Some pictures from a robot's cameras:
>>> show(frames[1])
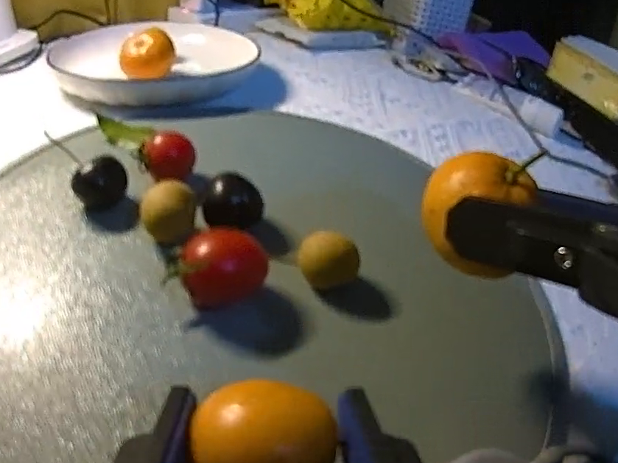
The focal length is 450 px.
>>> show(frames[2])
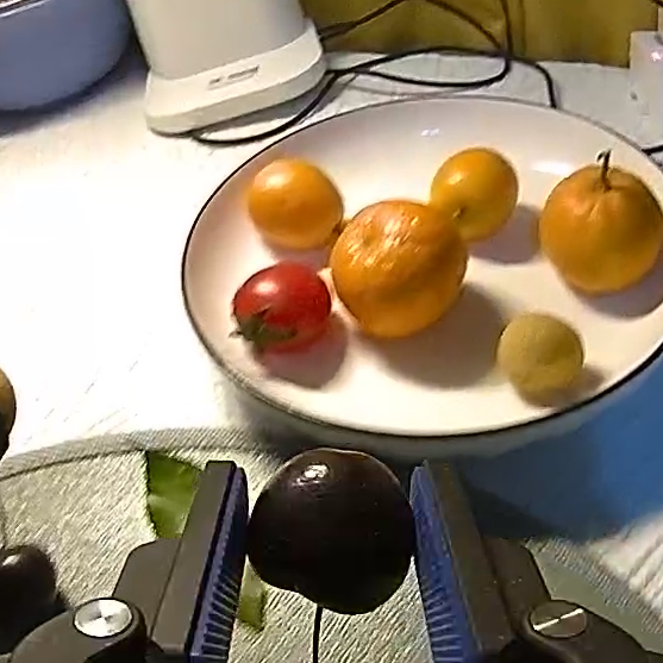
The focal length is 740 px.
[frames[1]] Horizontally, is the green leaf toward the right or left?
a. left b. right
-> a.
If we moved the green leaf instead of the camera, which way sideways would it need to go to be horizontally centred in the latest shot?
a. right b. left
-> a.
